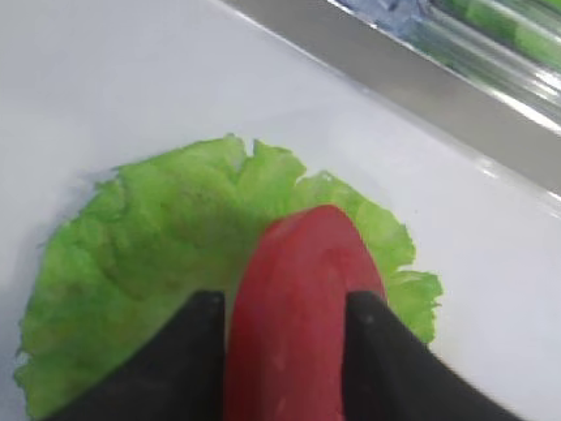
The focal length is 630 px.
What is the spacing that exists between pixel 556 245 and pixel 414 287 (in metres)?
0.064

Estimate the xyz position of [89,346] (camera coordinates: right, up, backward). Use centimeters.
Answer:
(-5.2, -3.7, -17.4)

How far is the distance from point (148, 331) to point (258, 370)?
66mm

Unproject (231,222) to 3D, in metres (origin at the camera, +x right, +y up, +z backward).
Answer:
(-0.014, -0.003, -0.184)

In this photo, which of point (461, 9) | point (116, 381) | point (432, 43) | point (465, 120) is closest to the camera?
point (116, 381)

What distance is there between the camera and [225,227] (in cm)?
18.4

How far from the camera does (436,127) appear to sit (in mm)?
218

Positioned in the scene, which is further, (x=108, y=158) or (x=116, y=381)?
(x=108, y=158)

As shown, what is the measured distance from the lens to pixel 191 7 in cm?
21.1

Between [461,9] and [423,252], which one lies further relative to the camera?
[423,252]

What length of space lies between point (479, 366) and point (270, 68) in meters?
0.121

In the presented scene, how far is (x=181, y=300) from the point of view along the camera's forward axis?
0.180 meters

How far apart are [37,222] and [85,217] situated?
0.028 m

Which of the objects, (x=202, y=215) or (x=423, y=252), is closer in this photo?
(x=202, y=215)

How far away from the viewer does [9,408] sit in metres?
0.189

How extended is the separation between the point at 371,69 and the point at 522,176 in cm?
6.5

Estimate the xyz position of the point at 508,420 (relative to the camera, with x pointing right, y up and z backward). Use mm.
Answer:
(26, -24, -74)

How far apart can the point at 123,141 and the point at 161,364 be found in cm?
12.7

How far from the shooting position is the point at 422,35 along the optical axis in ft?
0.609

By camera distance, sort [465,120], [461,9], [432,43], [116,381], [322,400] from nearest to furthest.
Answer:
[116,381] < [322,400] < [461,9] < [432,43] < [465,120]

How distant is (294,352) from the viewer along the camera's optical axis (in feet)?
0.414

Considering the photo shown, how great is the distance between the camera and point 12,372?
7.49 inches

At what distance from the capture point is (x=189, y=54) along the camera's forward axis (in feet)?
0.686
